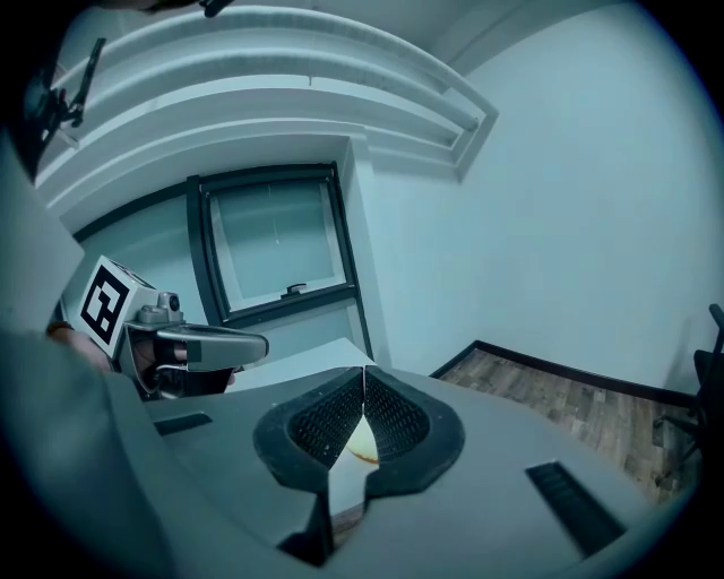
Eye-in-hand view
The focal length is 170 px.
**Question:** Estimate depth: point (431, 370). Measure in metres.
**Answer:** 1.20 m.

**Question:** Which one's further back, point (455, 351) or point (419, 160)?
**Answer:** Point (455, 351).

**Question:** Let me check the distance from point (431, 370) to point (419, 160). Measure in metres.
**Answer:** 1.58 m.

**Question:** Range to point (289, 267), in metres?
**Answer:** 1.04 m.

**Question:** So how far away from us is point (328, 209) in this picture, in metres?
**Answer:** 1.10 m.

